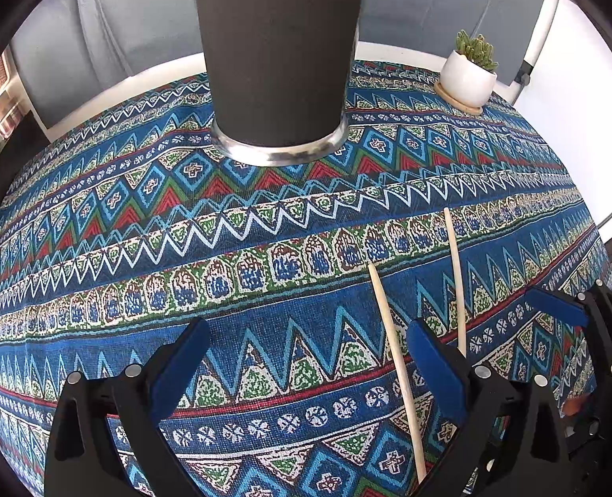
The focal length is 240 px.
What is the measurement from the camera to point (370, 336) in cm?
11.6

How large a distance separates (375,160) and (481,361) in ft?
0.53

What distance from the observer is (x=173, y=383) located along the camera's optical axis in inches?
2.78

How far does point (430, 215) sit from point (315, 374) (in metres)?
0.13

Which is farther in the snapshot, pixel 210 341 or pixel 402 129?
pixel 402 129

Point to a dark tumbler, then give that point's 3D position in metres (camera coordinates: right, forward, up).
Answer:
(278, 73), at (-0.016, 0.110, 0.097)

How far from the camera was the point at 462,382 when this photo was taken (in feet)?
0.20

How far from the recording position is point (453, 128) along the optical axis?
8.29 inches

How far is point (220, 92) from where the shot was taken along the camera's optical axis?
12.9 centimetres

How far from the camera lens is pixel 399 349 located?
4.46 inches

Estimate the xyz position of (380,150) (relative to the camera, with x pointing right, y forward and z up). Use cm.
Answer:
(6.0, 18.0, 8.0)

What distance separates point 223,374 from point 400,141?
8.49 inches

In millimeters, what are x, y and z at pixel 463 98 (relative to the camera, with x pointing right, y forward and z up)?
(212, 232, 204)

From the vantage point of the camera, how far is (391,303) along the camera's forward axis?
125 millimetres

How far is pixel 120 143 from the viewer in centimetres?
17.8

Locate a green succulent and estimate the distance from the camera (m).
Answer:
[468,79], 0.204 m

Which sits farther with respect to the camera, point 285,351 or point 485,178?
point 485,178

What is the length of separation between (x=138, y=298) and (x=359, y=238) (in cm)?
13.6

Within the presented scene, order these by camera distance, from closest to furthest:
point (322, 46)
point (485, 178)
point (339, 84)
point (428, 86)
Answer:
1. point (322, 46)
2. point (339, 84)
3. point (485, 178)
4. point (428, 86)
